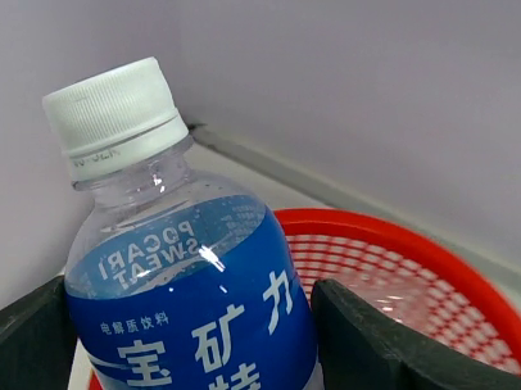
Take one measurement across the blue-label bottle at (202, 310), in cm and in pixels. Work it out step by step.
Real size: about 5.3 cm
Opposite edges: (87, 352), (296, 278)
Size in the image = sqrt((296 - 87)^2 + (352 - 278)^2) = 222 px
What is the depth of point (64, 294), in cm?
13.2
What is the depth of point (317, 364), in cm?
12.9
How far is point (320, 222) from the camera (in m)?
0.319
